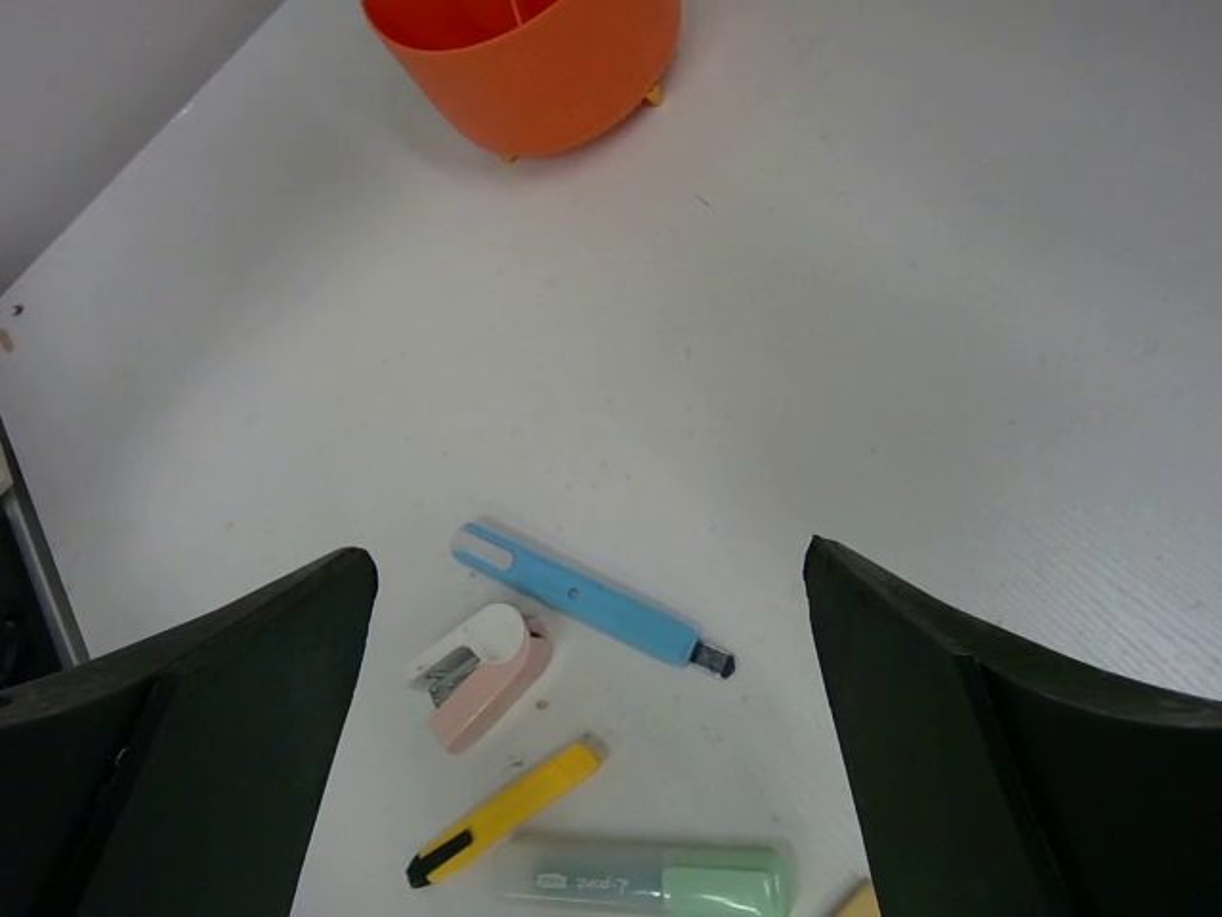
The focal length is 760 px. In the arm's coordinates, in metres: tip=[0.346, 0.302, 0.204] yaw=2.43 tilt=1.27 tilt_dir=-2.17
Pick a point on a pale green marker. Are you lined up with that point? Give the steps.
Pale green marker: at (604, 877)
Going straight down, the gripper lands at: (749, 664)
Error right in the image ≈ -0.061 m
Error up in the image ≈ -0.078 m
Image right, in the arm's axes = (cos(yaw), sin(yaw)) = (cos(2.43), sin(2.43)) = (-0.757, 0.653)
Image up, in the arm's axes = (-sin(yaw), cos(yaw)) = (-0.653, -0.757)
Move = error right × image right + error up × image up = -0.061 × (-0.757, 0.653) + (-0.078) × (-0.653, -0.757) = (0.097, 0.019) m
Goal = tip + move = (0.346, 0.302) + (0.097, 0.019) = (0.443, 0.321) m
Length of the move = √(0.097² + 0.019²) = 0.099 m
Lined up (within 0.02 m)? 0.099 ≥ 0.02, so no
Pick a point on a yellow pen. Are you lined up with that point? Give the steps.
Yellow pen: at (503, 812)
Going straight down, the gripper lands at: (749, 664)
Error right in the image ≈ -0.106 m
Error up in the image ≈ -0.056 m
Image right, in the arm's axes = (cos(yaw), sin(yaw)) = (cos(2.43), sin(2.43)) = (-0.757, 0.653)
Image up, in the arm's axes = (-sin(yaw), cos(yaw)) = (-0.653, -0.757)
Move = error right × image right + error up × image up = -0.106 × (-0.757, 0.653) + (-0.056) × (-0.653, -0.757) = (0.117, -0.027) m
Goal = tip + move = (0.346, 0.302) + (0.117, -0.027) = (0.463, 0.275) m
Length of the move = √(0.117² + (-0.027)²) = 0.120 m
Lined up (within 0.02 m)? 0.120 ≥ 0.02, so no
